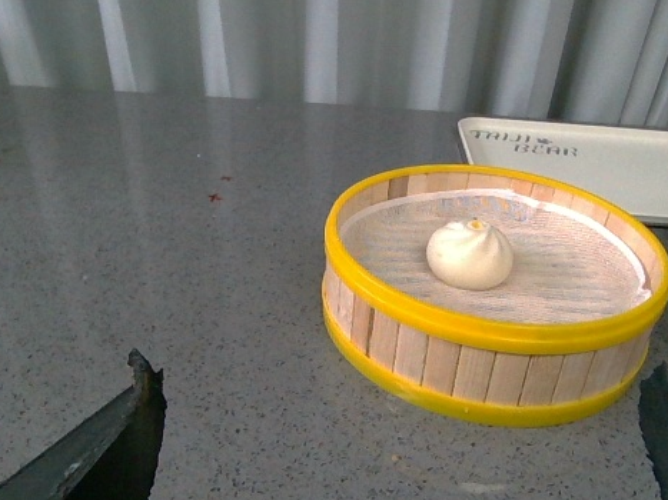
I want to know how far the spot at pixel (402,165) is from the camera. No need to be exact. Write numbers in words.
Sixty-five centimetres.

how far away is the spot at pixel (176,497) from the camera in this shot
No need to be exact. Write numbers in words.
Twenty-six centimetres.

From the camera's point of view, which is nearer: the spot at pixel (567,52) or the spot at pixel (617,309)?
The spot at pixel (617,309).

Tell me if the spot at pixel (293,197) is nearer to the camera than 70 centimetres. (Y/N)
Y.

